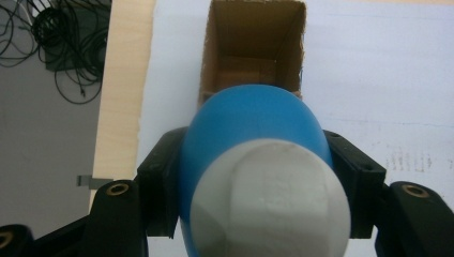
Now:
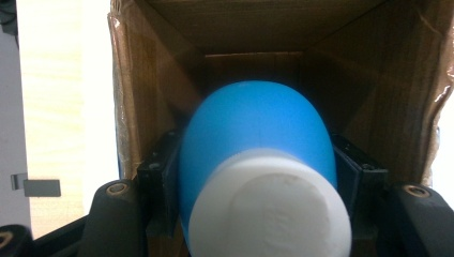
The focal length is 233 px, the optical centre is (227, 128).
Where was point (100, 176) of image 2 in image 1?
hidden
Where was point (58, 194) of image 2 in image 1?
hidden
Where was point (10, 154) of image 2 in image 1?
[31, 173]
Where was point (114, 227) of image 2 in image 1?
on the gripper
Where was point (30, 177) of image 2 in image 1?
[94, 176]
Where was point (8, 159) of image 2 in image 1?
[28, 177]
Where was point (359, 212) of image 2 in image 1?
on the gripper
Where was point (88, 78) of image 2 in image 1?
[143, 113]
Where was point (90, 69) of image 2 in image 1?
[145, 107]
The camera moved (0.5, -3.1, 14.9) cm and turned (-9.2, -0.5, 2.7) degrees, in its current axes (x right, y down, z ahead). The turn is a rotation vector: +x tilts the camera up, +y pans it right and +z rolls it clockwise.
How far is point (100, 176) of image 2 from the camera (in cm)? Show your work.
Same point in image 1: hidden, so can't triangulate
Estimated depth ≈ 26.0 cm
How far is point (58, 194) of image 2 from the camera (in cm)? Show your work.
Same point in image 1: hidden, so can't triangulate
Estimated depth ≈ 26.9 cm
